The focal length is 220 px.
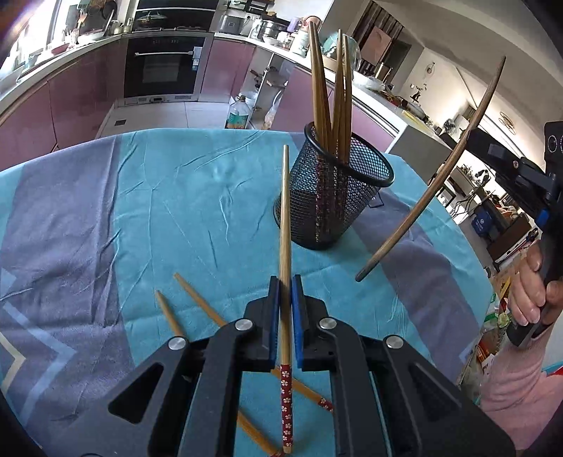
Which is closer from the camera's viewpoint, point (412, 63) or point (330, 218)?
point (330, 218)

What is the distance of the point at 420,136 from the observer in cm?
65.9

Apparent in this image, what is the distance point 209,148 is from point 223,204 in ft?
0.32

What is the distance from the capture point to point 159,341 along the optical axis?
0.381 ft

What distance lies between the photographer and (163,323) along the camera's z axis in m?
0.12

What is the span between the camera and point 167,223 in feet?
0.58

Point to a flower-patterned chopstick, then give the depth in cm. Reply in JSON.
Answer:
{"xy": [286, 225], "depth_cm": 14.6}

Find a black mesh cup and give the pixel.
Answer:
[334, 197]

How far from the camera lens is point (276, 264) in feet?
0.63

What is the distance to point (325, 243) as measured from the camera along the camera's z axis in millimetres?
214

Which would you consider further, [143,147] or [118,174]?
[143,147]

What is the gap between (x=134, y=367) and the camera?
0.10 m

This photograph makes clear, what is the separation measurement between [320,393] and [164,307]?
0.439ft

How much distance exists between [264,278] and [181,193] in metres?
0.12

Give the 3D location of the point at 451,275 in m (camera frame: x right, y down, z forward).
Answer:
(0.286, 0.082, 0.280)

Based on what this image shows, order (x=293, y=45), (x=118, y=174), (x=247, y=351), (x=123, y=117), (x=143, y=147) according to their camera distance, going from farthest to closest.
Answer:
(x=123, y=117), (x=293, y=45), (x=143, y=147), (x=118, y=174), (x=247, y=351)

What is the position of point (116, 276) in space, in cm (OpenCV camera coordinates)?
(-13.0, 3.8, 12.9)

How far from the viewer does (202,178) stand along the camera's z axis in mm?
224

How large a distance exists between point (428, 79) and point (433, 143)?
4.53m
